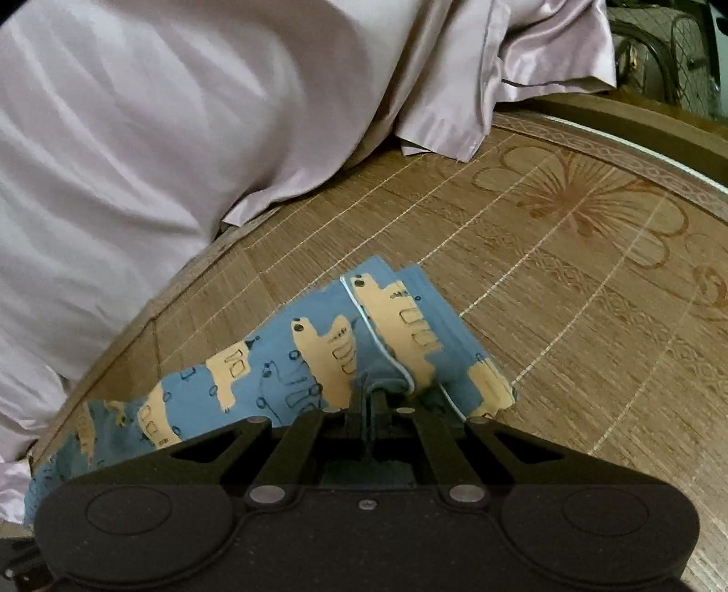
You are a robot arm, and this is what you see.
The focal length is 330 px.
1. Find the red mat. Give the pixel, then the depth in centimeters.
I can't find the red mat in this picture.
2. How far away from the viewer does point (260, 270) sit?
34.1 centimetres
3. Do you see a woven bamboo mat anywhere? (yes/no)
yes
